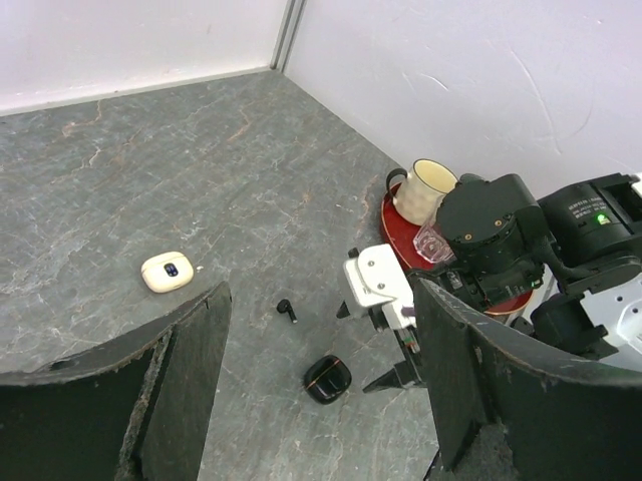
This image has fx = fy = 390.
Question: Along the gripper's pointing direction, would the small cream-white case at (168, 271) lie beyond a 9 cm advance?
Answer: Yes

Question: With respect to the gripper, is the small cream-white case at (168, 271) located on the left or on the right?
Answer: Left

